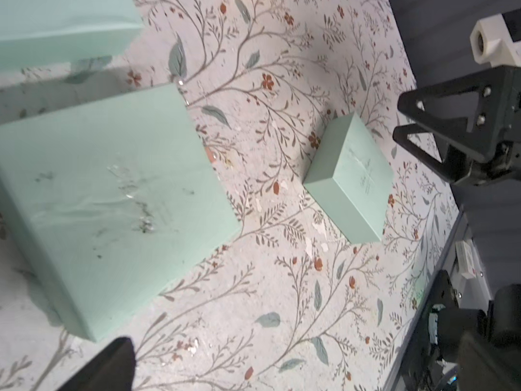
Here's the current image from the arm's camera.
Prompt: how much do we shift the wrist sideways to center the fingers on the mint jewelry box at pixel (101, 182)
In centimetres, please.
Response: left 8.8

Prompt: Distance the end effector must still advance to come level with the mint jewelry box at pixel (101, 182)? In centimetres, please. Leave out the unit.
Response: 7.0

